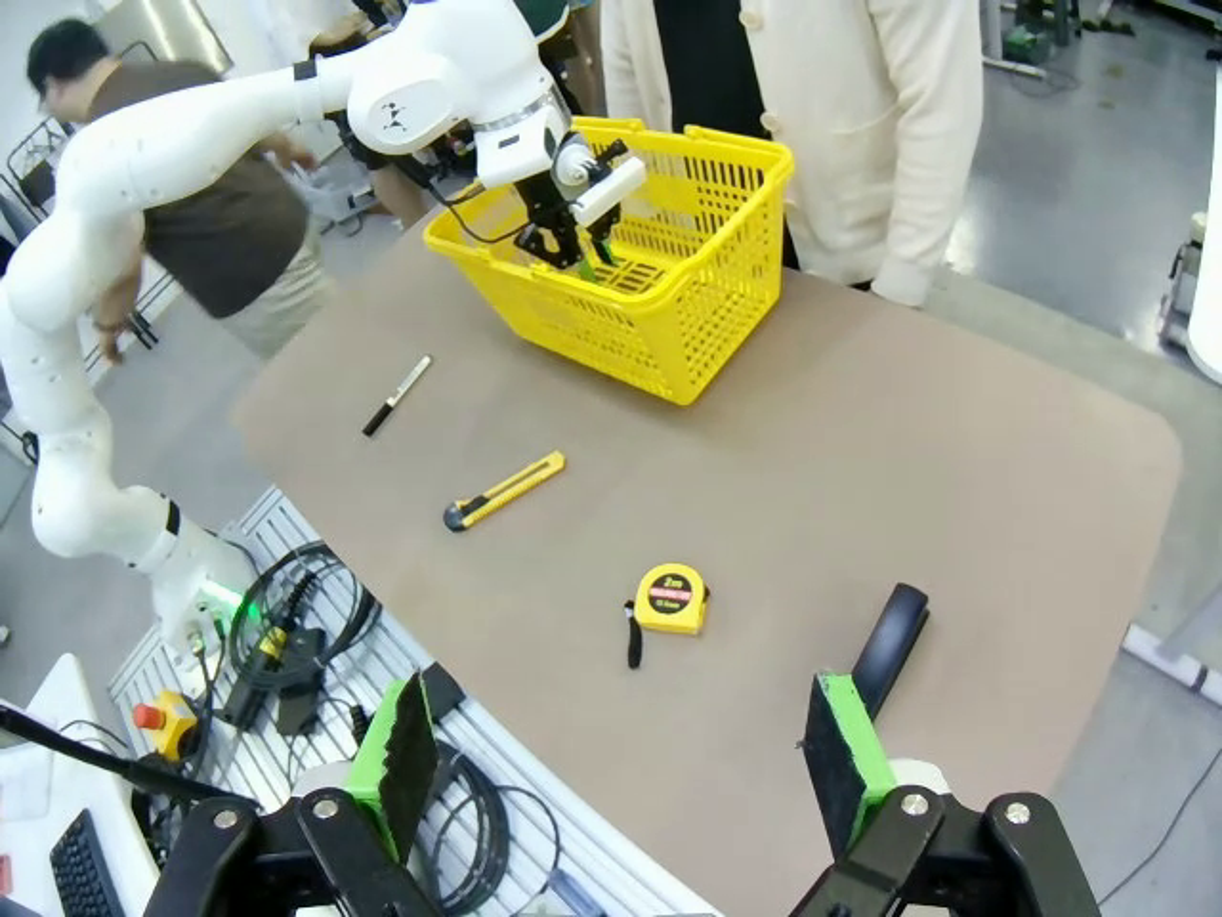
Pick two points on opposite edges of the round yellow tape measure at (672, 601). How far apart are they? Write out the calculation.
True size ≈ 7.4 cm
Opposite edges: (630, 626), (704, 584)
Apparent size = √((704 − 630)² + (626 − 584)²) = 85 px
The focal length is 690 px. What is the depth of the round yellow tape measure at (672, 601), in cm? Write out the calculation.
Distance = focal length × true size / apparent size = 690 × 7.4 / 85 = 60.1 cm
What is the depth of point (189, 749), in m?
0.819
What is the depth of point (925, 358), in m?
0.660
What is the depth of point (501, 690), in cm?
60.5
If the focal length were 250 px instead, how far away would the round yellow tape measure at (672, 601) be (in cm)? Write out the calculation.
Distance = focal length × true size / apparent size = 250 × 7.4 / 85 = 21.8 cm
